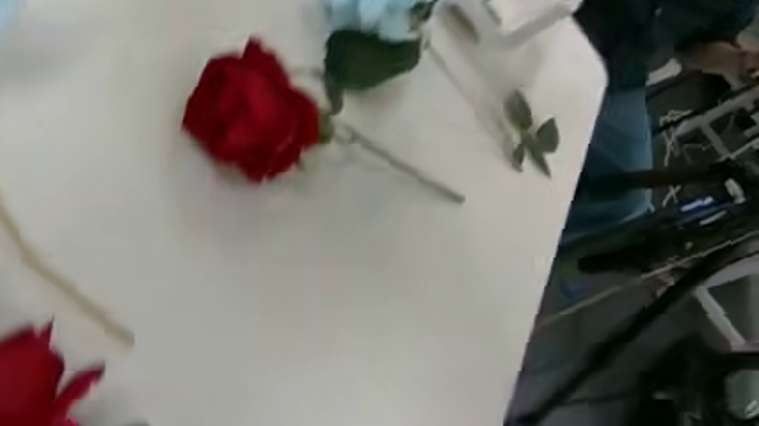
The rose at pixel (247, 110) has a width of 3.4 in.
